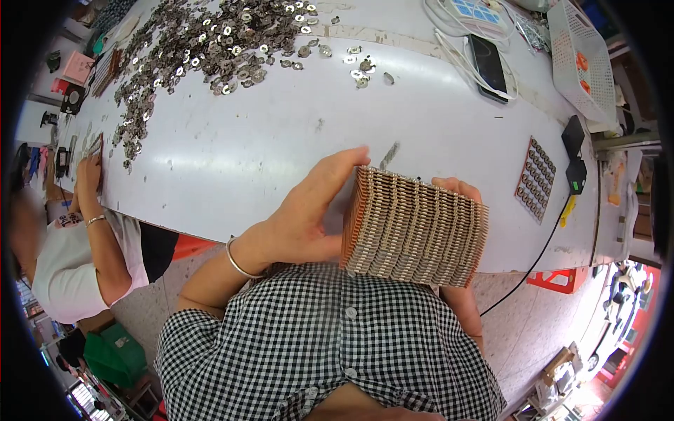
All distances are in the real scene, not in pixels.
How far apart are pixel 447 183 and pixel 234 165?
0.295 m

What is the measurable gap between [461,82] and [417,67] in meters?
0.087

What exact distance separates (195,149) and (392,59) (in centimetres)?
36.6

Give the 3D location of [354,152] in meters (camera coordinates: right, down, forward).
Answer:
(0.014, -0.049, 0.192)

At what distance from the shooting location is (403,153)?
0.301 metres

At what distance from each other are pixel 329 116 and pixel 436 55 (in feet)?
0.781

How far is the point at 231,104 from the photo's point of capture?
0.298 m

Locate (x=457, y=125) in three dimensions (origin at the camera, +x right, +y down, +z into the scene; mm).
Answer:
(191, -132, 295)

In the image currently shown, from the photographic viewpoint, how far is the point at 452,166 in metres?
0.299

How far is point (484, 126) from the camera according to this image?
29.4 centimetres

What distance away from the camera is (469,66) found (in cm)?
28.4

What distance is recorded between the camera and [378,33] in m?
0.291

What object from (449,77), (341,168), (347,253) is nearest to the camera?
(347,253)

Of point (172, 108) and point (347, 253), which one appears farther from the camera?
point (172, 108)

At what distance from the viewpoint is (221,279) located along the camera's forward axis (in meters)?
0.243

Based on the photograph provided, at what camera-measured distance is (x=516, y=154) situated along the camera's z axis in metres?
0.299

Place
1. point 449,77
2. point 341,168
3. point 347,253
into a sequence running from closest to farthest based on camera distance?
point 347,253 < point 341,168 < point 449,77

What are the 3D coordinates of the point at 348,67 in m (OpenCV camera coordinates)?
(0.014, -0.224, 0.294)

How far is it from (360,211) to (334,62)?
10.82 inches

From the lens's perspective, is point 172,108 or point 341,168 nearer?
point 341,168

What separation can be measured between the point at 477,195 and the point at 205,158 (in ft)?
1.252

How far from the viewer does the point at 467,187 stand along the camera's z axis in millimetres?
182
